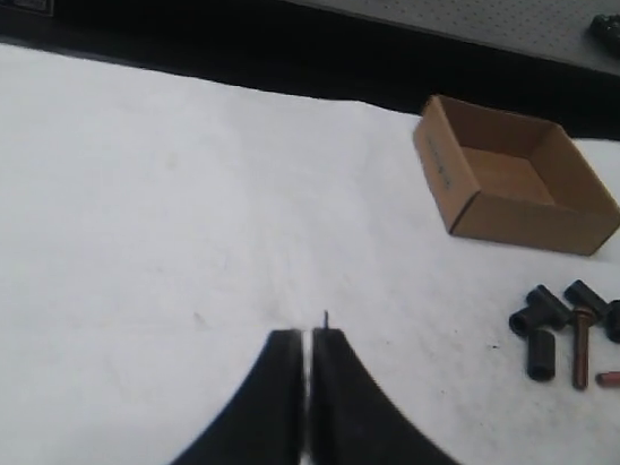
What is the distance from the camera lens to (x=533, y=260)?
47.6cm

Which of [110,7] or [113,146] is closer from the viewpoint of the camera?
[113,146]

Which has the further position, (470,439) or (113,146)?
(113,146)

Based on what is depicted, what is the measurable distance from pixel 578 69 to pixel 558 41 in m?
0.062

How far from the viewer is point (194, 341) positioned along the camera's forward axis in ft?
1.073

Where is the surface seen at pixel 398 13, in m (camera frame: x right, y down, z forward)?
(0.105, -0.259, 0.657)

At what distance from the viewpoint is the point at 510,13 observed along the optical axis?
0.776 m

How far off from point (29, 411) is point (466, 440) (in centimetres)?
23.7

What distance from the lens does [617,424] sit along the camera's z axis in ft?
1.229

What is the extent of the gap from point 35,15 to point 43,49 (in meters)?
0.062

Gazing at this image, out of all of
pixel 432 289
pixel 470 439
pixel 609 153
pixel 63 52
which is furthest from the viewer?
pixel 609 153

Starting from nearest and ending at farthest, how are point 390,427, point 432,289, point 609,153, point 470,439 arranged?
point 390,427 < point 470,439 < point 432,289 < point 609,153

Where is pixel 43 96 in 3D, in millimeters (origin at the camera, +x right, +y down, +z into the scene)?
(-214, -109, 447)

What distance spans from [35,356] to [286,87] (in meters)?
0.388

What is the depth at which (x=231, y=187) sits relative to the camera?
1.423 ft

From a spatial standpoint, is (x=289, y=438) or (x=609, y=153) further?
(x=609, y=153)

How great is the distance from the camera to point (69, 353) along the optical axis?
0.984 feet

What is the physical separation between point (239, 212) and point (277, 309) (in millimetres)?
91

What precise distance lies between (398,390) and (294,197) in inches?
6.87

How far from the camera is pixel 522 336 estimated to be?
1.336ft

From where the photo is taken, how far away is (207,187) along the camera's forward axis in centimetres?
42.6

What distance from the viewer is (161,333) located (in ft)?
1.064

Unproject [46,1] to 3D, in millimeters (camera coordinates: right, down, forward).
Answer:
(-264, -232, 557)
